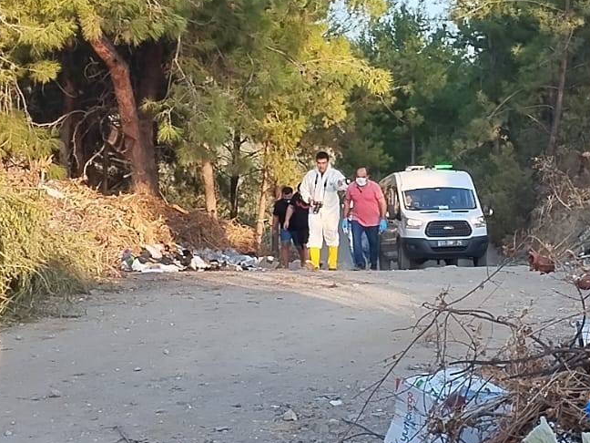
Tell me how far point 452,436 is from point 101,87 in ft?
53.3

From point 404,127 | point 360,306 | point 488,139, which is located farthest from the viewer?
point 404,127

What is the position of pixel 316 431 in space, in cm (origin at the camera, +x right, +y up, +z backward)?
(12, -112, -524)

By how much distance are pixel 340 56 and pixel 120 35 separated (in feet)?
18.6

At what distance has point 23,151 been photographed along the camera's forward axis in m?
15.7

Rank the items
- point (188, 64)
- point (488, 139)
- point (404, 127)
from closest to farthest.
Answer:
point (188, 64) < point (488, 139) < point (404, 127)

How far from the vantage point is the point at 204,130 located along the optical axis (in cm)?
1543

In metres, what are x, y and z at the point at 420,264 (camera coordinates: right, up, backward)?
(2.11, -0.73, -16.39)

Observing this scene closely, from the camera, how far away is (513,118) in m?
28.1

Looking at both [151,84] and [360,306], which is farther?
[151,84]

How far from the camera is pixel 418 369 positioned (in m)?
6.04

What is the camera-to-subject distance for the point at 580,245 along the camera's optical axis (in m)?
14.1

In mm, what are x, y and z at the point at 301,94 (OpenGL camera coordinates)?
(148, 2358, -18364)

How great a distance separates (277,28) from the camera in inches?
679

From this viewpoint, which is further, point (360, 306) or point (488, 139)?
point (488, 139)

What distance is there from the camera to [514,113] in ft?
91.3

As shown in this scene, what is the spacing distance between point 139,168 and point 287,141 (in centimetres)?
568

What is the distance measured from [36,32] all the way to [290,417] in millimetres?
9812

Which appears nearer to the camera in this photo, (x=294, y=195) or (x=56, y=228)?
(x=56, y=228)

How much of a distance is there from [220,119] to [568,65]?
13880 millimetres

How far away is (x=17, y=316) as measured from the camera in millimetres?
9067

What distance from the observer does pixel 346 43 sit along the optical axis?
20.3m

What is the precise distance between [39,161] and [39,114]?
3.03 m
